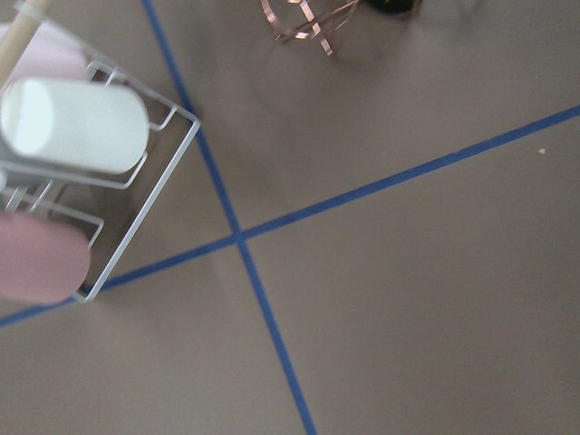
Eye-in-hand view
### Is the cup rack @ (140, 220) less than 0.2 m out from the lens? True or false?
False

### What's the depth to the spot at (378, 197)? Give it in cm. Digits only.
42.4

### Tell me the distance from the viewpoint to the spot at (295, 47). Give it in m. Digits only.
0.438

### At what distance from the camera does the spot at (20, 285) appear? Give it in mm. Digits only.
339

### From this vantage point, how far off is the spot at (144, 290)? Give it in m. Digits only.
0.446

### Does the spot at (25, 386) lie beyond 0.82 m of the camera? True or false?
False

